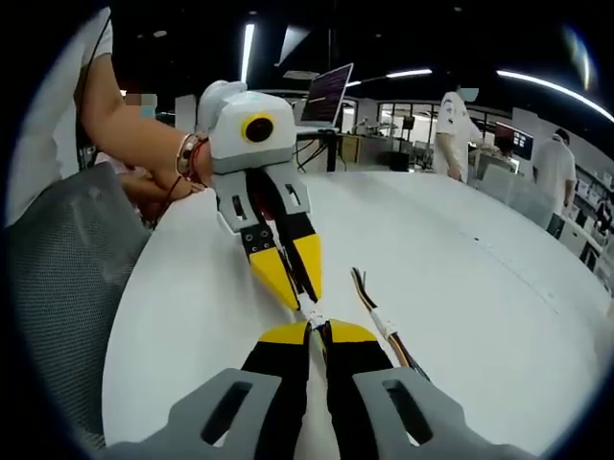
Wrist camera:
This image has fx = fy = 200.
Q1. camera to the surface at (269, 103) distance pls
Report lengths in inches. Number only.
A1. 5.2

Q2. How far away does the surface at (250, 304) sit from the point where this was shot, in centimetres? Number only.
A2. 18.7

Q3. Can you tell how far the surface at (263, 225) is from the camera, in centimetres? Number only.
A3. 15.3

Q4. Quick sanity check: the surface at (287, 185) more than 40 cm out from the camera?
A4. no

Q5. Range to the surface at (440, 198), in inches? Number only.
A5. 20.7

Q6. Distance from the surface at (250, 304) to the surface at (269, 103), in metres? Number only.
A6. 0.182

